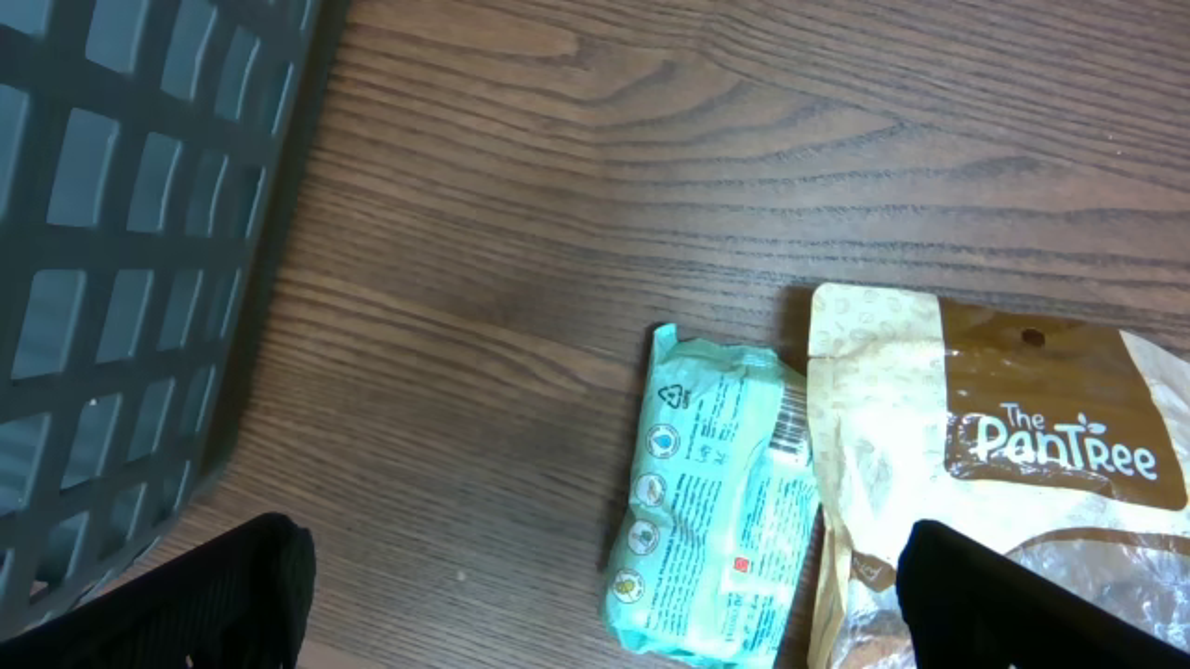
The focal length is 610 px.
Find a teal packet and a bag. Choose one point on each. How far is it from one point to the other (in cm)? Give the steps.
Teal packet: pixel (716, 502), depth: about 22.6 cm
Bag: pixel (1042, 409), depth: about 19.2 cm
Gap across the image: about 10.6 cm
Depth gap = 22.6 - 19.2 = 3.4 cm
Total distance = sqrt(gap across the image^2 + depth gap^2) = sqrt(10.6^2 + 3.4^2) = 11.1 cm
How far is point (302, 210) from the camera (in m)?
0.254
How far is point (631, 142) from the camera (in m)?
0.242
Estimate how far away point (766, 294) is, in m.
0.244
